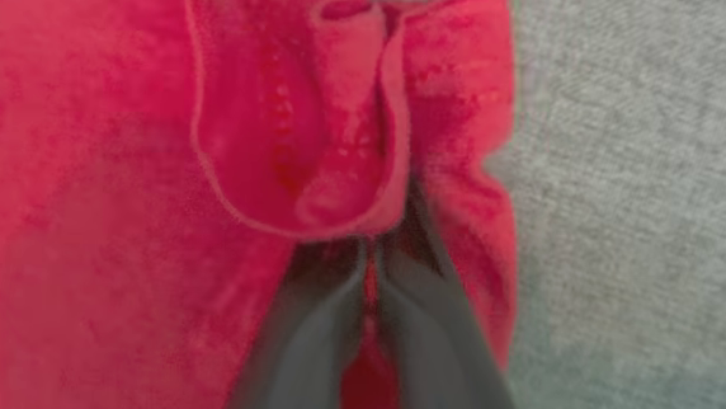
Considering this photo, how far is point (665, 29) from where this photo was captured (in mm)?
80

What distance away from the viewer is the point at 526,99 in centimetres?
8.3

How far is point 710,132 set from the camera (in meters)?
0.083

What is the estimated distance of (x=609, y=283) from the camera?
0.088 meters

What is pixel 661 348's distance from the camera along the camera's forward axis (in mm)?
91

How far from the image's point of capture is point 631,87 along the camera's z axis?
8.2 centimetres

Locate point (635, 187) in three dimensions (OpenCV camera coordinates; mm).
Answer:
(37, -2, 85)

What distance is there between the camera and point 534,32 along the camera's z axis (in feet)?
0.264

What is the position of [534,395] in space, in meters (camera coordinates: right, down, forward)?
(0.024, 0.027, 0.093)

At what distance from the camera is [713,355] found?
91mm

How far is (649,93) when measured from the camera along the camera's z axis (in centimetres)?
8.2
